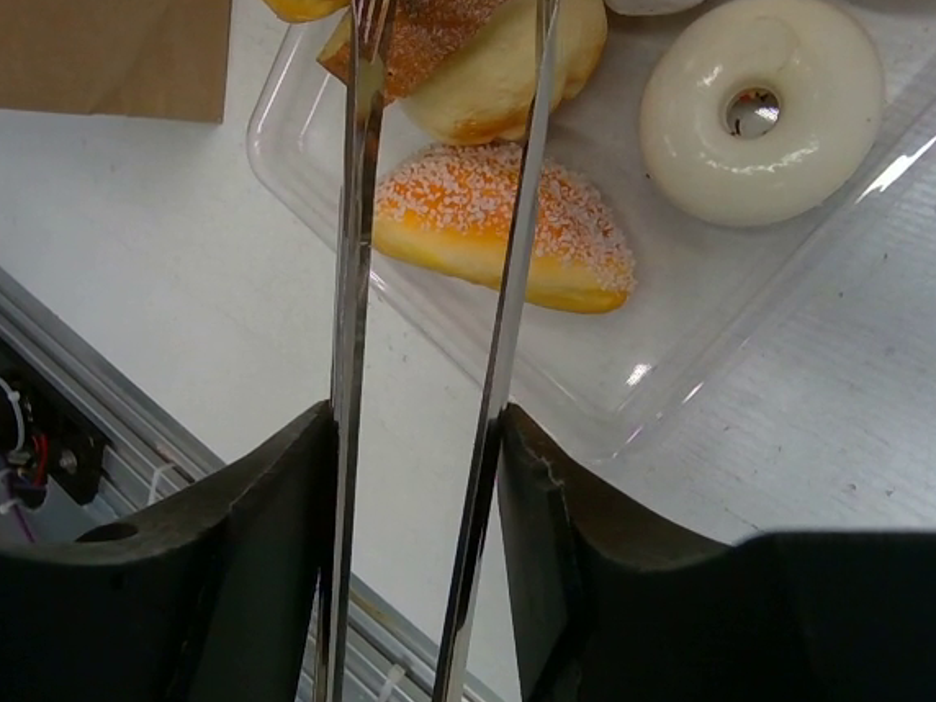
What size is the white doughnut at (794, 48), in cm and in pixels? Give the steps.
Physical span ≈ 6.7 cm
Edges: (684, 31), (838, 185)
Span in the image = sqrt((838 - 684)^2 + (185 - 31)^2) = 218 px
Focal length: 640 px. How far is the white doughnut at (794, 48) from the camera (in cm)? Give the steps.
Depth = focal length * physical span / span in the image = 640 * 6.7 / 218 = 19.7 cm
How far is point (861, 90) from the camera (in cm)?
18.0
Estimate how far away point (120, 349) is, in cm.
45.1
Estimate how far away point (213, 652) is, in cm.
6.7
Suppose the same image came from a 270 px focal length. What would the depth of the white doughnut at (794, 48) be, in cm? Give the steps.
Depth = focal length * physical span / span in the image = 270 * 6.7 / 218 = 8.3 cm
